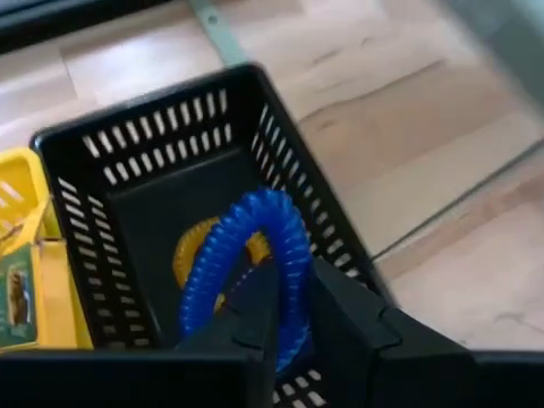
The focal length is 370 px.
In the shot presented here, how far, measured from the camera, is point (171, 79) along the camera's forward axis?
0.24m

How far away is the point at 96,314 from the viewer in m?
0.14

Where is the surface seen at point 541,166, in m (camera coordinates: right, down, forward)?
(0.174, -0.025, 0.241)

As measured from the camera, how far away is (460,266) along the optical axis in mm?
211

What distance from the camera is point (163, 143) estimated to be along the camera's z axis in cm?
19.1

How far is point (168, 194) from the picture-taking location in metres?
0.21

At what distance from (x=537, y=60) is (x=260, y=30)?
205 millimetres

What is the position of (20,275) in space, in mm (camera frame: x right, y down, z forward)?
(-89, 25, 126)

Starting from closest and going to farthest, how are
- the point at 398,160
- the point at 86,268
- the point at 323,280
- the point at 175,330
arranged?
the point at 323,280 → the point at 86,268 → the point at 175,330 → the point at 398,160

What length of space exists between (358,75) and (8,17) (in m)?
0.23

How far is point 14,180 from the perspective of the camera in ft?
0.52

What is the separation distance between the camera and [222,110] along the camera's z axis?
0.19m

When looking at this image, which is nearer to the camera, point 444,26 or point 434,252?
point 434,252

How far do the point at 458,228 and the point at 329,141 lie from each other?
9.3 cm

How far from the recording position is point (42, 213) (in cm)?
13.6

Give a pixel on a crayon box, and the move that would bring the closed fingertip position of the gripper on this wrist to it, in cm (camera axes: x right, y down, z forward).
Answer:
(2, 300), offset (-10.9, 1.7, 2.5)

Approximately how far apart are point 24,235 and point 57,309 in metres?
0.03

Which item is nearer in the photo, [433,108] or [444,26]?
[433,108]

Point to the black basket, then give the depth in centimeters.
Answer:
(178, 170), 21.1 centimeters
